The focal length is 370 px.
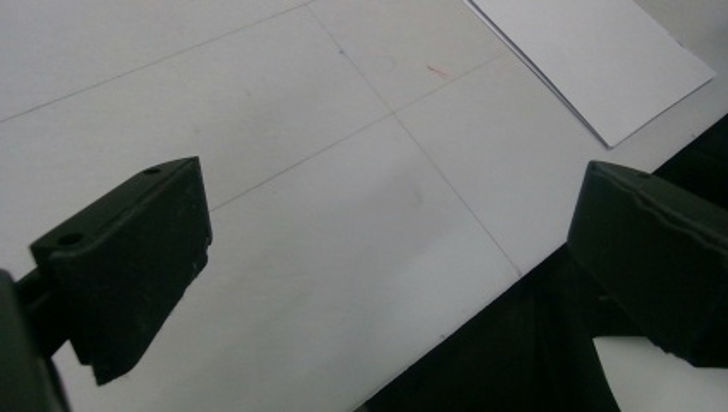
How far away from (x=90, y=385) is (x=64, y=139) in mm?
113

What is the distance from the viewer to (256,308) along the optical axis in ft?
0.514

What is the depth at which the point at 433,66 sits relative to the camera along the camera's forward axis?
0.718 feet

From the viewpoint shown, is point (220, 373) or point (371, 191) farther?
point (371, 191)

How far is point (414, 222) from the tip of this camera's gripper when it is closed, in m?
0.069

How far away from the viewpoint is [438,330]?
0.533 ft

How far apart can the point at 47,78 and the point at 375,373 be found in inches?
8.41

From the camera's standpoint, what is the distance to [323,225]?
0.174m

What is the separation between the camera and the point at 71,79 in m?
0.187

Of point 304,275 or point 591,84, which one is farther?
point 591,84

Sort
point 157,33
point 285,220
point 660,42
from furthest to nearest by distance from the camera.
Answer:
point 660,42
point 157,33
point 285,220

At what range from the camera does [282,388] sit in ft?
0.480

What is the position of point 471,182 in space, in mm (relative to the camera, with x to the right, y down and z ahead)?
(56, -12, 192)

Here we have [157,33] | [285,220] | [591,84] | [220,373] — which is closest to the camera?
[220,373]

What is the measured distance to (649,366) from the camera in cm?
16.5

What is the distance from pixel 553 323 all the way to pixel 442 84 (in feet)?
0.452

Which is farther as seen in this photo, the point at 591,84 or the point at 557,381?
the point at 591,84

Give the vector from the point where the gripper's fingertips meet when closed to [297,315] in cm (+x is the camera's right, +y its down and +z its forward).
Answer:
(-3.8, 4.0, 4.5)

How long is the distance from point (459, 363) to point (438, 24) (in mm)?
195

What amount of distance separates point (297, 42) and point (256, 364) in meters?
0.171

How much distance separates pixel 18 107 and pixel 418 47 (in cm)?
21.0

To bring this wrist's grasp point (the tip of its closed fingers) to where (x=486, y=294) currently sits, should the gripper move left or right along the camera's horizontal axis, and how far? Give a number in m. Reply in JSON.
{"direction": "right", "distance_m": 0.047}

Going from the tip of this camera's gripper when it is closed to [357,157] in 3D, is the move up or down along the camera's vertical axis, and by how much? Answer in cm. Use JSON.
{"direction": "up", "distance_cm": 3.1}

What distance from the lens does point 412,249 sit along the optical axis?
0.574ft

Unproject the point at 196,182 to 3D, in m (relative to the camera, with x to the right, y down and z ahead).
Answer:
(-0.036, -0.005, 0.081)

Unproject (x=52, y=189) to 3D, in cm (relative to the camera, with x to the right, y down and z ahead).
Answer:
(-13.8, -0.7, 16.5)

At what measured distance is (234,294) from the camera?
157 mm
